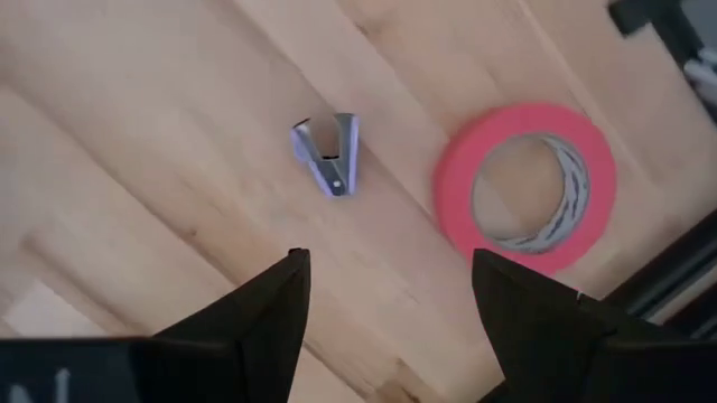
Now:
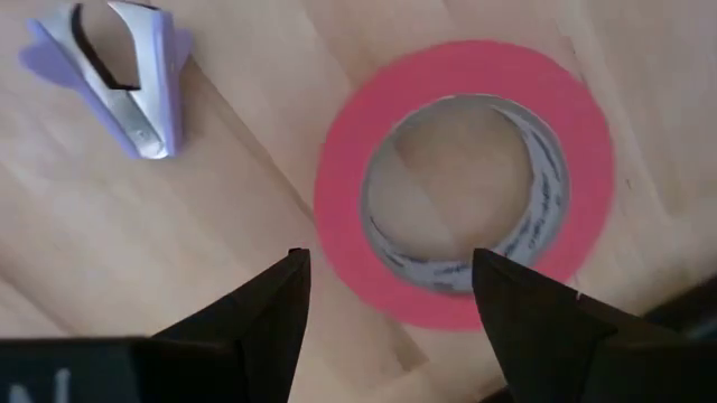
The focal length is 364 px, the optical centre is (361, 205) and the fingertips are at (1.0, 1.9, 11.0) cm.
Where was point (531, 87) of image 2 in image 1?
[560, 124]
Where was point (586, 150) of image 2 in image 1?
[597, 154]
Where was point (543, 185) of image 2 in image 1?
[573, 178]
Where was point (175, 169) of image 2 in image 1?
[347, 203]
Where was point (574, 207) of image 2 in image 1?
[595, 188]
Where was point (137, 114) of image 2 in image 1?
[333, 172]
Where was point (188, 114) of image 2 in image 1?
[359, 168]
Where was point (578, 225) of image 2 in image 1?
[600, 199]
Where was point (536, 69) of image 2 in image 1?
[561, 115]
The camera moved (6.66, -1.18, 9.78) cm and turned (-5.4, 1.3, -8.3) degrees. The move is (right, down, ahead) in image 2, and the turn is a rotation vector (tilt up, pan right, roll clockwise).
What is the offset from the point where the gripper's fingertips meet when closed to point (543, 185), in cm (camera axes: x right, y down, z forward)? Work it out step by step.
In image 1: (573, 178)
Lens distortion: small
Without the rotation = (573, 178) rotated by (5.4, -1.3, 8.3) degrees = (568, 174)
Disparity in x = 568 - 543 = 25 px
Pixels from centre = 568 - 361 = 207 px
Depth = (focal length * move right - pixels from centre * move ahead) / disparity = (364 * 6.66 - 207 * 9.78) / 25 = (2424.24 - 2024.46) / 25 = 399.78 / 25 = 16.0 cm
Right of the camera = (x - centre x) * depth / focal length = (543 - 361) * 16.0 / 364 = 8.0 cm
Down from the camera = (y - centre y) * depth / focal length = (185 - 205) * 16.0 / 364 = -0.9 cm
From the fingertips = (right, down, depth) - fingertips = (8.0, -0.9, 16.0) - (1.0, 1.9, 11.0) = (7.0, -2.8, 5.0) cm
Between the fingers? no
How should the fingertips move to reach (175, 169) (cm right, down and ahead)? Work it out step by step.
In image 1: (347, 203)
Lens distortion: small
Without the rotation = (347, 203) rotated by (5.4, -1.3, 8.3) degrees = (342, 166)
Disparity in x = 342 - 175 = 167 px
Pixels from centre = 342 - 361 = -19 px
Depth = (focal length * move right - pixels from centre * move ahead) / disparity = (364 * 6.66 - (-19) * 9.78) / 167 = (2424.24 - (-185.82)) / 167 = 2610.06 / 167 = 15.6 cm
Right of the camera = (x - centre x) * depth / focal length = (175 - 361) * 15.6 / 364 = -8.0 cm
Down from the camera = (y - centre y) * depth / focal length = (169 - 205) * 15.6 / 364 = -1.5 cm
From the fingertips = (right, down, depth) - fingertips = (-8.0, -1.5, 15.6) - (1.0, 1.9, 11.0) = (-9.0, -3.4, 4.6) cm
Between the fingers? no
